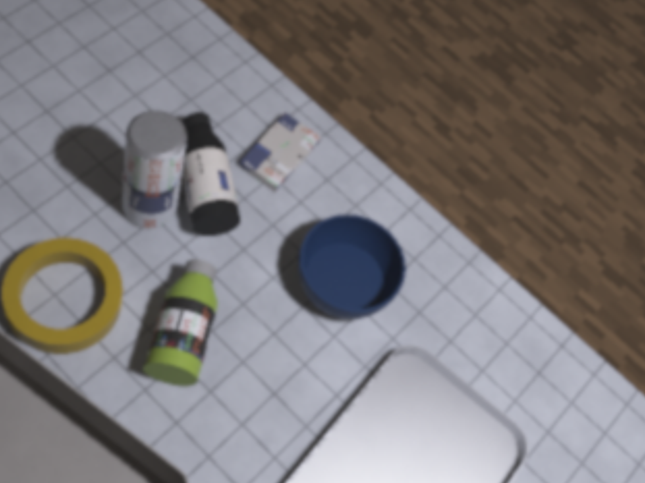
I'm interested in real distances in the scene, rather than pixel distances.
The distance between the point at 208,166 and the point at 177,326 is 17.0 cm.
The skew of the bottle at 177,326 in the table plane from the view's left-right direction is 79°.
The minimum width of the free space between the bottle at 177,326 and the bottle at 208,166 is 3.9 cm.
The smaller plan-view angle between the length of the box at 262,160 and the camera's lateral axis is 56°.
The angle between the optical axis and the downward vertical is 30°.
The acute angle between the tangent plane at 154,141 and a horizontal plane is 1°.
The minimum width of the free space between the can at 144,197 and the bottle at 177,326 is 5.5 cm.
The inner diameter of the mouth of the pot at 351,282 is 9.8 cm.
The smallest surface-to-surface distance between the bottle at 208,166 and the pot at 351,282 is 6.6 cm.
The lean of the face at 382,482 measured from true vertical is 90°.
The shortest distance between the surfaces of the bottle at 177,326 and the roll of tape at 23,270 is 3.7 cm.
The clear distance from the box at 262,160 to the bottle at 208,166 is 1.7 cm.
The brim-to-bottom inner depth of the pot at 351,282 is 3.9 cm.
